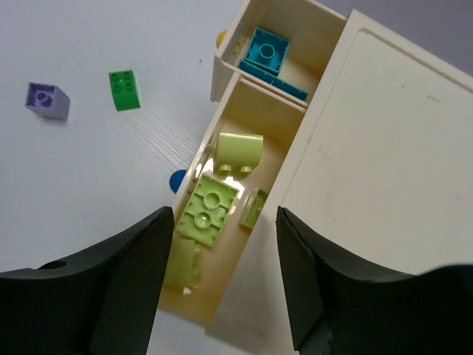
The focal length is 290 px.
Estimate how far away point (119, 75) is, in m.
0.384
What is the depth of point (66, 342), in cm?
6.2
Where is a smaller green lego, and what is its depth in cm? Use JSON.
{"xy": [122, 80], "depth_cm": 38.4}
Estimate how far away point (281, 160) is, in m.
0.245
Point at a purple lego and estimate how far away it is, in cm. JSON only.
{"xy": [46, 100], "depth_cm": 34.9}
